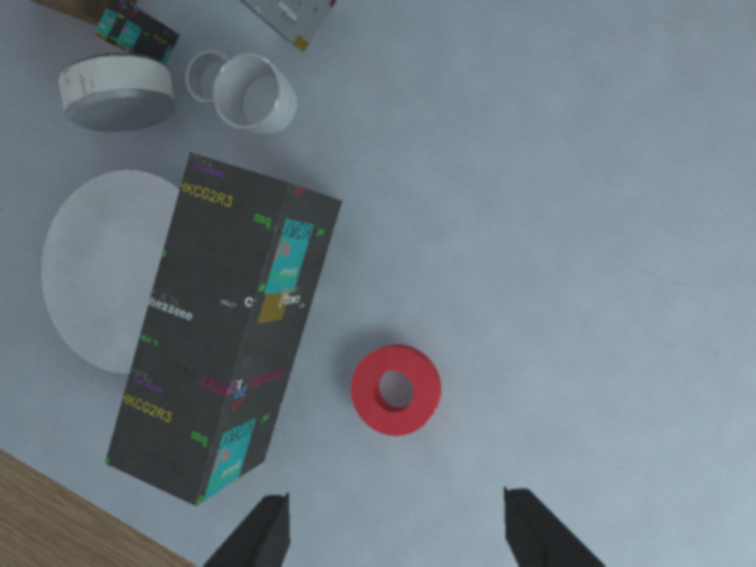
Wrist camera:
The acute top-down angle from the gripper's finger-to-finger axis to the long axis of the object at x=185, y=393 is 70 deg.
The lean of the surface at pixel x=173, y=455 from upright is 90 deg.
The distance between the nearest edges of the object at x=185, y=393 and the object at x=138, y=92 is 84 mm.
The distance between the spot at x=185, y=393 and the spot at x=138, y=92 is 233 mm.
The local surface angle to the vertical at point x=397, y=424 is 90 deg.
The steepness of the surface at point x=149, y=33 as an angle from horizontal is 90 deg.
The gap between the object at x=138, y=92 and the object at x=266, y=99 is 41 mm.
